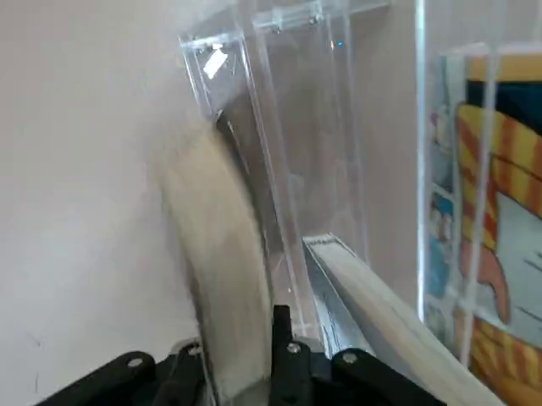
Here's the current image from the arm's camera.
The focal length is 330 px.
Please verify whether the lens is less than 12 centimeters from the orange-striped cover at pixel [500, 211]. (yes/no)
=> Yes
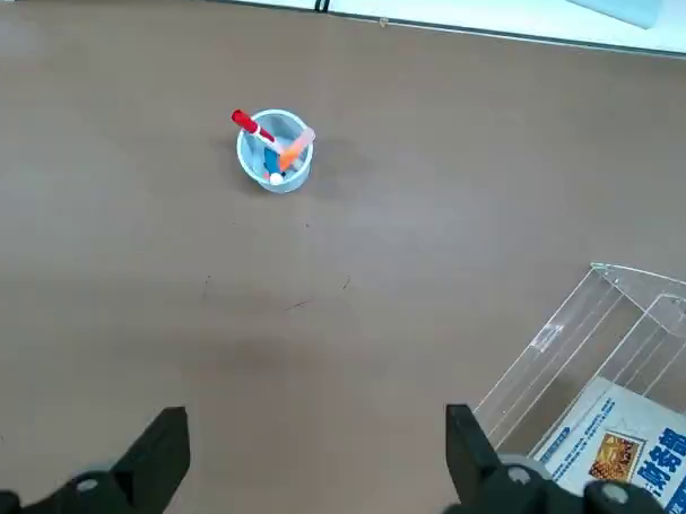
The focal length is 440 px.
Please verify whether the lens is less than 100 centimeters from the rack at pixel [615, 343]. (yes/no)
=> Yes
